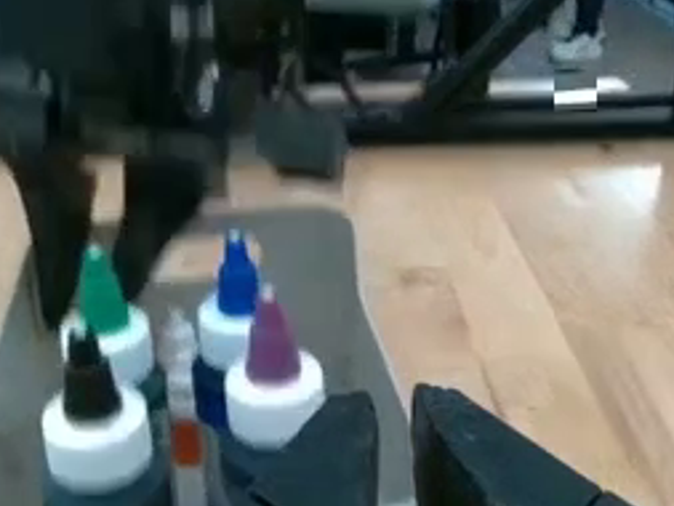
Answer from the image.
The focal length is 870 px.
Operator: From where the camera stands, is the point at x=435, y=483 or the point at x=478, y=235 closer?
Robot: point at x=435, y=483
Operator: How far off is the point at x=475, y=105 from whoever took this picture? [m]
Robot: 0.733
Operator: How far off is the point at x=470, y=161 from whoever took this picture? [m]
Robot: 0.670
Operator: At what distance from the camera does the point at x=491, y=33 appear? [m]
Robot: 0.692
Operator: Please tell me the depth of the point at x=97, y=454 as seen from the camera. [m]
Robot: 0.222
